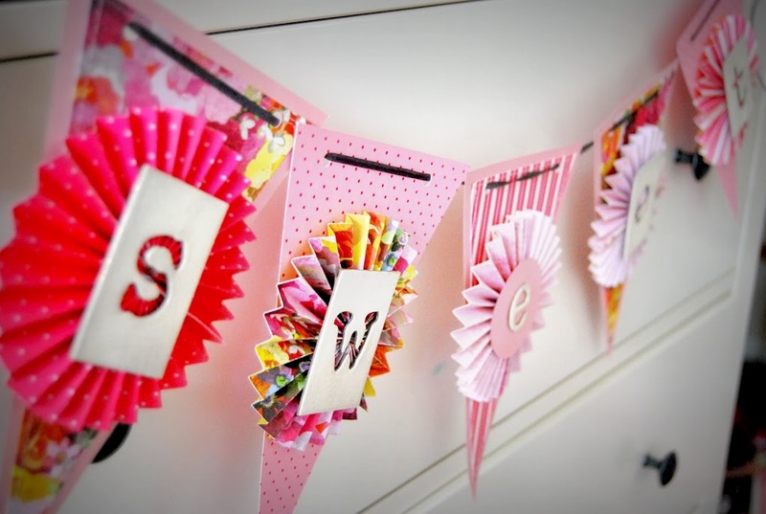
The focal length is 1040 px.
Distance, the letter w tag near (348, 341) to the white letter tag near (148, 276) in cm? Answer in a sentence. It's about 12.3 cm.
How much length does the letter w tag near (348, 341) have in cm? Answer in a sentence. I'd say 7.8 cm.
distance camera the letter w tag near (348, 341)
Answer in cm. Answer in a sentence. The camera is 54.3 cm from the letter w tag near (348, 341).
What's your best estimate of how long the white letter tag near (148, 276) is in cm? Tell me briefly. Estimated 8.8 cm.
